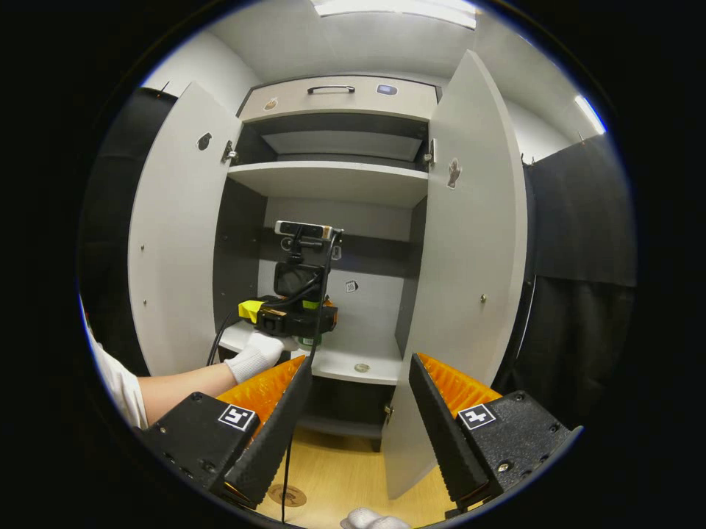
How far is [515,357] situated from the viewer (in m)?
0.867

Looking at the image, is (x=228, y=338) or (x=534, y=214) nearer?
(x=228, y=338)

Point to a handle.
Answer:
(331,90)

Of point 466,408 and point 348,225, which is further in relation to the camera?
point 348,225

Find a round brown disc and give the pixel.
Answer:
(293, 494)

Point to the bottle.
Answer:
[307, 341]

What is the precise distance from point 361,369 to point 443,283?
0.283 meters

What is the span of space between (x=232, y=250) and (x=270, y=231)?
0.182 m

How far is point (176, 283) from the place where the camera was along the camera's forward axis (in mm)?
329

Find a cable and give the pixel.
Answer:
(287, 456)

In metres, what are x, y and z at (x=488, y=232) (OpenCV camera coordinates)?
(0.128, -0.038, 0.180)

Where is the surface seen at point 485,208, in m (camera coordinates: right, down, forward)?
(0.132, -0.067, 0.185)

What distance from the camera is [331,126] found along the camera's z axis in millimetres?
456

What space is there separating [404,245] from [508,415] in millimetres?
629

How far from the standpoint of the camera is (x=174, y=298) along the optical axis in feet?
1.058

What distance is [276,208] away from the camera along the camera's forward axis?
67.7 centimetres

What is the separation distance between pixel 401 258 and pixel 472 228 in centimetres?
44.4

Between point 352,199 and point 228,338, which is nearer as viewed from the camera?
point 228,338

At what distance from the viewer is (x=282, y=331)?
0.970 ft

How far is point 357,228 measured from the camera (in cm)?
66.4

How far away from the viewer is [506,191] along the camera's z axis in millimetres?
144
